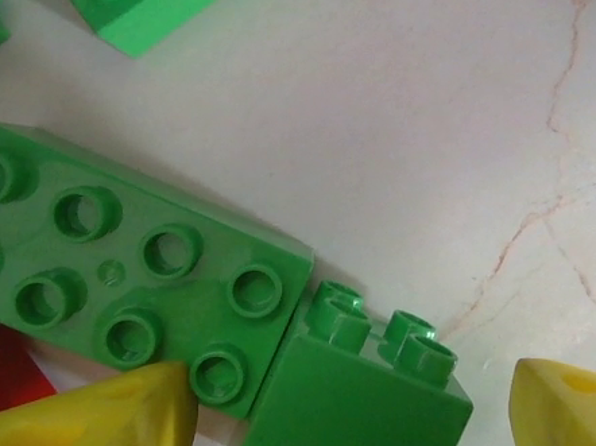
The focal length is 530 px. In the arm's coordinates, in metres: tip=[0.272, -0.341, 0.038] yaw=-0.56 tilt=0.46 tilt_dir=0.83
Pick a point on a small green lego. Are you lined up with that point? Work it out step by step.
Small green lego: at (362, 412)
Where the gripper would land: (351, 387)
Error right in the image ≈ 0.001 m
Error up in the image ≈ 0.001 m
Image right, in the arm's axes = (cos(yaw), sin(yaw)) = (cos(-0.56), sin(-0.56)) = (0.847, -0.531)
Image up, in the arm's axes = (-sin(yaw), cos(yaw)) = (0.531, 0.847)
Move = error right · image right + error up · image up = 0.001 · (0.847, -0.531) + 0.001 · (0.531, 0.847) = (0.001, 0.000) m
Goal = tip + move = (0.272, -0.341) + (0.001, 0.000) = (0.273, -0.341) m
Distance to move = √(0.001² + 0.000²) = 0.001 m
Lined up (within 0.02 m)? 0.001 < 0.02, so yes
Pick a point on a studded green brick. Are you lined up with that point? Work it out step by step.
Studded green brick: at (53, 239)
Where the gripper would land: (351, 387)
Error right in the image ≈ -0.050 m
Error up in the image ≈ 0.027 m
Image right, in the arm's axes = (cos(yaw), sin(yaw)) = (cos(-0.56), sin(-0.56)) = (0.847, -0.531)
Image up, in the arm's axes = (-sin(yaw), cos(yaw)) = (0.531, 0.847)
Move = error right · image right + error up · image up = -0.050 · (0.847, -0.531) + 0.027 · (0.531, 0.847) = (-0.028, 0.049) m
Goal = tip + move = (0.272, -0.341) + (-0.028, 0.049) = (0.244, -0.292) m
Distance to move = √((-0.028)² + 0.049²) = 0.056 m
Lined up (within 0.02 m)? 0.056 ≥ 0.02, so no
